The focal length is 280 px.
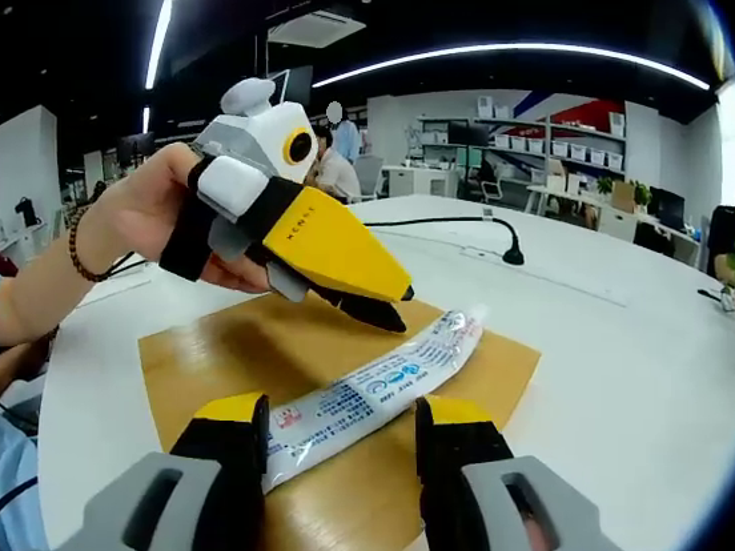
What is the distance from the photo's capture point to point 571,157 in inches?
130.86

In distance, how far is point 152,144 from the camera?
2.704 m

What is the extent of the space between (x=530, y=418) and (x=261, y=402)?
16.2 centimetres

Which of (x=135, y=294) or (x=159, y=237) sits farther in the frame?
(x=135, y=294)

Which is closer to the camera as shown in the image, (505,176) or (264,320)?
(264,320)

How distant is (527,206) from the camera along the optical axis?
2.537m

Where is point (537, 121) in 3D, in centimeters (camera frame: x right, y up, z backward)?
(305.9, 265.7, -373.6)

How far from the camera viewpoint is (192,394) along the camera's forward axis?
4.80 inches

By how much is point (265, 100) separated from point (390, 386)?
0.192 meters

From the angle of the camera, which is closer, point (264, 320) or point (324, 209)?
point (324, 209)

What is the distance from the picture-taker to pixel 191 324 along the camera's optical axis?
0.186 meters

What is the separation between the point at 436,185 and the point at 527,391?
379.0 cm

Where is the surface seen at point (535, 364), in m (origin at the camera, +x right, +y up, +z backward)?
(0.111, -0.057, -0.153)

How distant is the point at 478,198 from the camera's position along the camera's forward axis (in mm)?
3983

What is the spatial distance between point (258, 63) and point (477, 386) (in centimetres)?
85.4

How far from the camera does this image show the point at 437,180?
3.625 metres

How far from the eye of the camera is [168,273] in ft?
1.128

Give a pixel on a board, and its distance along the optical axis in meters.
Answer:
(208,358), 0.152 meters
